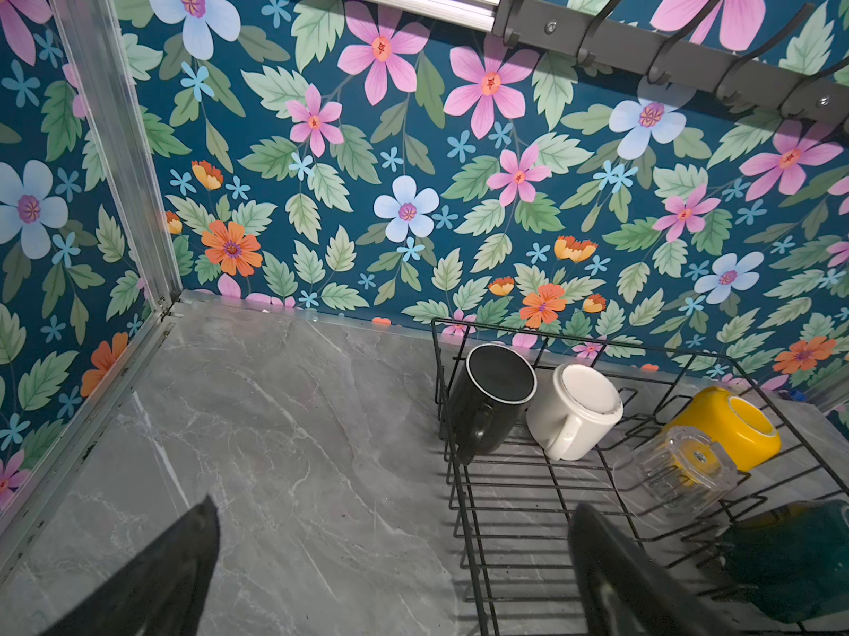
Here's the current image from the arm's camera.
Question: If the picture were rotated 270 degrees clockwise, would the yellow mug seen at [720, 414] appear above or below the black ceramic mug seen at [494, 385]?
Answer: above

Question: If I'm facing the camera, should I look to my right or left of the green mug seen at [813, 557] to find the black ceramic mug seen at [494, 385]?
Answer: right

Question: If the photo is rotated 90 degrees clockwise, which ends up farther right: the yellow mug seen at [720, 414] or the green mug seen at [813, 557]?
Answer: the yellow mug

